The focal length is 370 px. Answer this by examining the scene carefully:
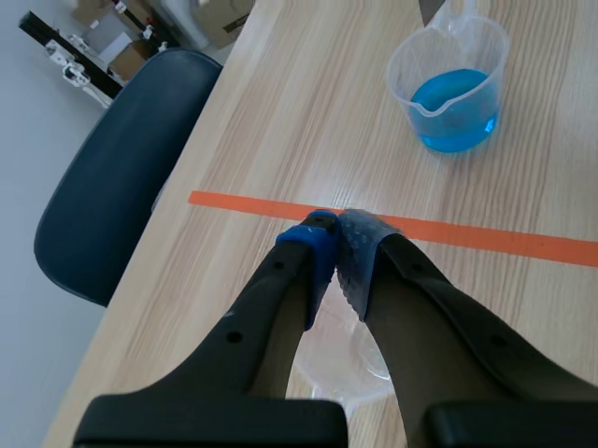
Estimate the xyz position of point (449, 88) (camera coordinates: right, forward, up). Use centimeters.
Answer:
(14.1, 34.8, 13.6)

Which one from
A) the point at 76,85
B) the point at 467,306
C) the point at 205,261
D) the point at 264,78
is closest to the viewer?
the point at 467,306

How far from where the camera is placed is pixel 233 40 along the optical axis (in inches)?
84.47

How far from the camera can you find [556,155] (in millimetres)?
306

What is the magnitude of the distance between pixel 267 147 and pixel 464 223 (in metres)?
0.266

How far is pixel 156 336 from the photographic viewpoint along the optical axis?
1.448 ft

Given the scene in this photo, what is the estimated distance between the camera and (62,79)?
1653mm

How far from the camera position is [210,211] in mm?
482

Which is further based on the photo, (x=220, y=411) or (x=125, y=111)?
(x=125, y=111)

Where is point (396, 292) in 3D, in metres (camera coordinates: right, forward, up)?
(0.024, 0.093, -0.016)

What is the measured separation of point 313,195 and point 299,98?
0.520ft

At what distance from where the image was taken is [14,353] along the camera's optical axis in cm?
126.3

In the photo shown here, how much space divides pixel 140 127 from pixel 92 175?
0.108 meters

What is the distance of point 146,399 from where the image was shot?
0.047 m

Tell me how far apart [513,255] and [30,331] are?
1571 mm

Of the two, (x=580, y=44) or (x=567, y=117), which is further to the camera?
(x=580, y=44)

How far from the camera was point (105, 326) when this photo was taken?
19.43 inches

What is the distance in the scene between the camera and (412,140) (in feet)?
1.247

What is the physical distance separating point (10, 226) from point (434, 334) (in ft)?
5.506

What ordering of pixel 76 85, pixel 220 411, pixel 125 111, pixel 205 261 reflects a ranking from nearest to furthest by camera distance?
pixel 220 411, pixel 205 261, pixel 125 111, pixel 76 85

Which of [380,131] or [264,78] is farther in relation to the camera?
[264,78]

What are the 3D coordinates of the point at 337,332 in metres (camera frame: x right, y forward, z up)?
(0.033, 0.336, -0.094)

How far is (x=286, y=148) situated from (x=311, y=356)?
25.4cm
